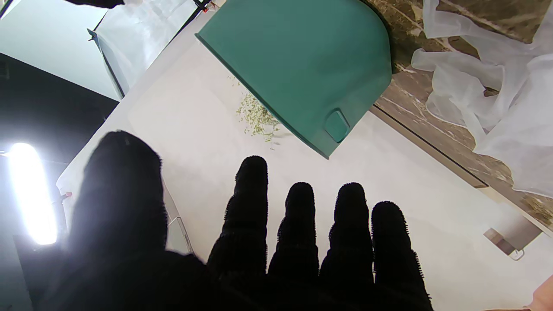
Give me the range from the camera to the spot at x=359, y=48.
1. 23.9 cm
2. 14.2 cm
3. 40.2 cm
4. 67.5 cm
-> 1
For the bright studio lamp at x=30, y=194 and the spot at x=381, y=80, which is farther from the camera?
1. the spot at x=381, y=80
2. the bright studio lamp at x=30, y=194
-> 2
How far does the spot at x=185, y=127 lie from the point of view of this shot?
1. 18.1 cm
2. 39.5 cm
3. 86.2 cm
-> 3
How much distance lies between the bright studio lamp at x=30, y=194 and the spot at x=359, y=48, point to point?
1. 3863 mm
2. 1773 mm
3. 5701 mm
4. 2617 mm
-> 4
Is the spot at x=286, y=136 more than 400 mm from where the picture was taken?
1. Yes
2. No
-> 1
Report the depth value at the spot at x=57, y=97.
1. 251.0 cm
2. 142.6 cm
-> 1
